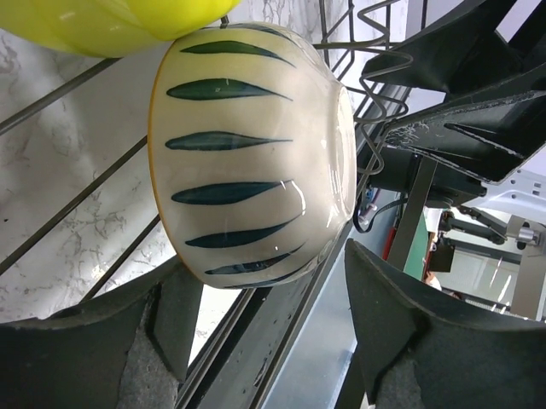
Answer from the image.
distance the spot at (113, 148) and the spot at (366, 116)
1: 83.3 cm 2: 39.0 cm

2

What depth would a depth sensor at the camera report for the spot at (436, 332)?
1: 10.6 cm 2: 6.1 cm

2

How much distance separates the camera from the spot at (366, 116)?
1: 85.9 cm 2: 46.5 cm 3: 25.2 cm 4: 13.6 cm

2

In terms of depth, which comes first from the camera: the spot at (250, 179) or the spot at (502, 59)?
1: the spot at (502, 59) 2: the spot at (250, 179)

2

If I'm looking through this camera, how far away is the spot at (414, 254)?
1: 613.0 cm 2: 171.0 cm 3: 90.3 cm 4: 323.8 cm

3

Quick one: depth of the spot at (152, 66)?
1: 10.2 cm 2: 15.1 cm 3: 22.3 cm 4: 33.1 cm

2

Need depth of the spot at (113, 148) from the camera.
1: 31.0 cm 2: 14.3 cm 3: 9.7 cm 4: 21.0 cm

2

